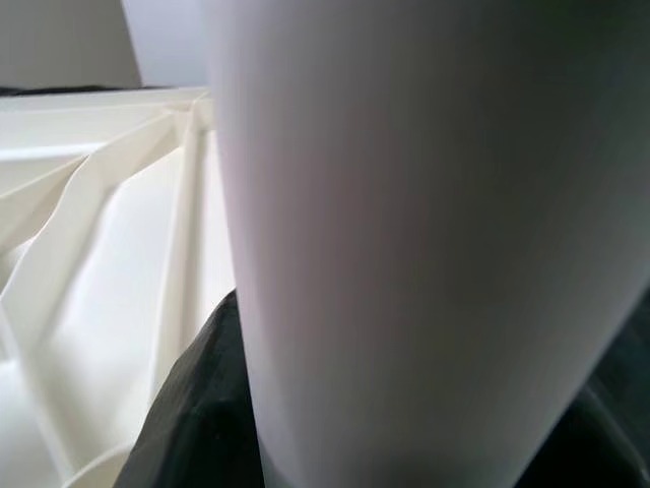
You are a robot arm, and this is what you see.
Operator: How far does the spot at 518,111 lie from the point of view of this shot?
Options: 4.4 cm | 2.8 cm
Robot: 4.4 cm
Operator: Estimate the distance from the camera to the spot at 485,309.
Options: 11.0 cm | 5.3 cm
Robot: 5.3 cm
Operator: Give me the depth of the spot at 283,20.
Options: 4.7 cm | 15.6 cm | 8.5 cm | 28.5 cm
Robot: 4.7 cm
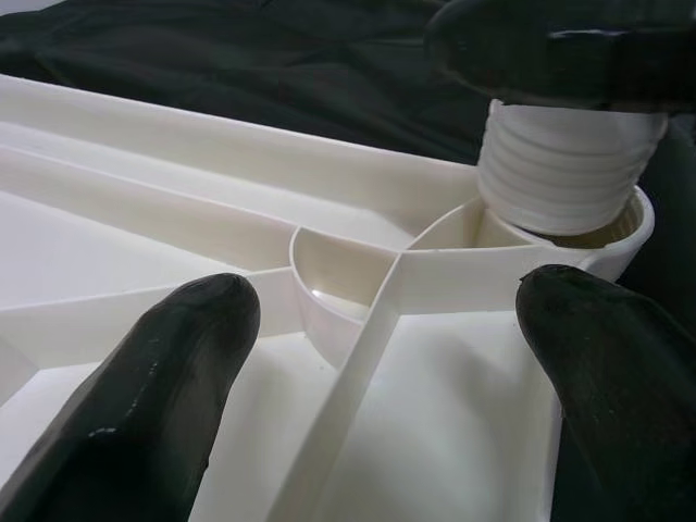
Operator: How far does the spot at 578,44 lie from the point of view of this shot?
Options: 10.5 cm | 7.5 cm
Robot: 7.5 cm
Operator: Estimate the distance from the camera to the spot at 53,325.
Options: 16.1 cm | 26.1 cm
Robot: 16.1 cm
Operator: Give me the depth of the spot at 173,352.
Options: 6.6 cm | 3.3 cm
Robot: 6.6 cm
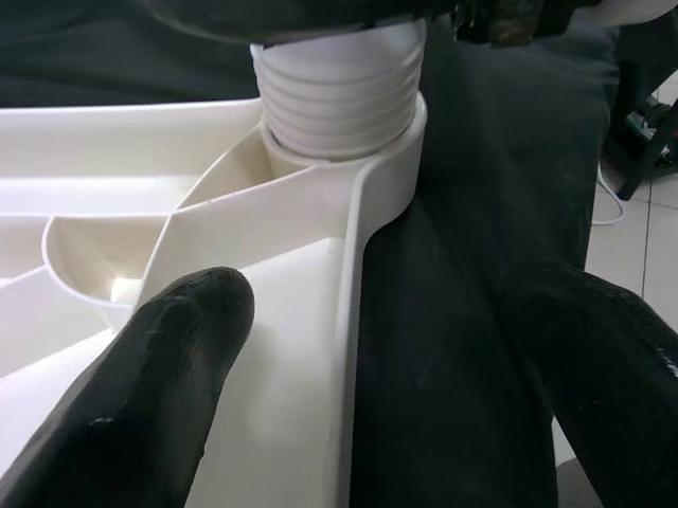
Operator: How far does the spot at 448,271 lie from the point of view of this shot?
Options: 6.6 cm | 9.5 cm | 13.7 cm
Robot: 13.7 cm
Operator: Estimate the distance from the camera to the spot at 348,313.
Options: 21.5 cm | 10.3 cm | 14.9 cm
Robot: 10.3 cm
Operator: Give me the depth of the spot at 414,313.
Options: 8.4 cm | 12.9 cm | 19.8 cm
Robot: 12.9 cm
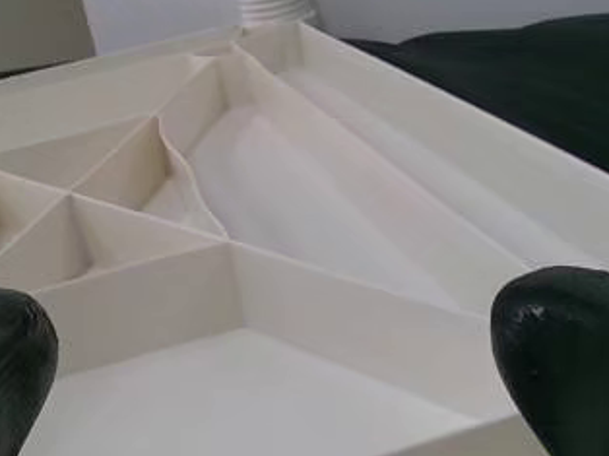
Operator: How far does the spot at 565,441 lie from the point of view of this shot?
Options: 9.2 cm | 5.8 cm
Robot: 9.2 cm
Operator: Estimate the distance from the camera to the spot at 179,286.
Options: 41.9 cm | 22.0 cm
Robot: 22.0 cm
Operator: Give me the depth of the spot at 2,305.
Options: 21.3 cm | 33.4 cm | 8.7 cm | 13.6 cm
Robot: 8.7 cm
